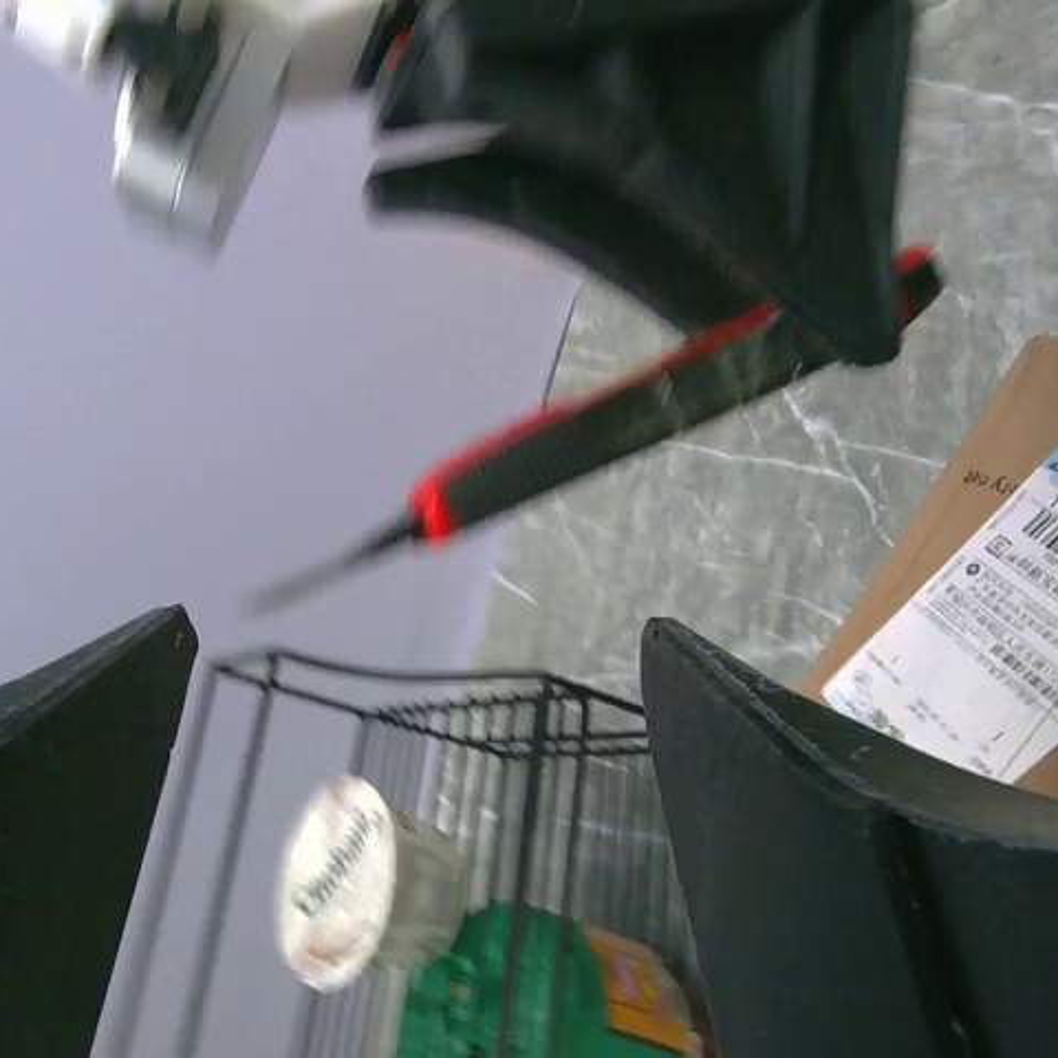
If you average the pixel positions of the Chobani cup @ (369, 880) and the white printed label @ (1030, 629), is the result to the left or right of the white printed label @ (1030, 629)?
left
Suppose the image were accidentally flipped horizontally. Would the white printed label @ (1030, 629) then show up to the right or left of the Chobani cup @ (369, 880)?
left
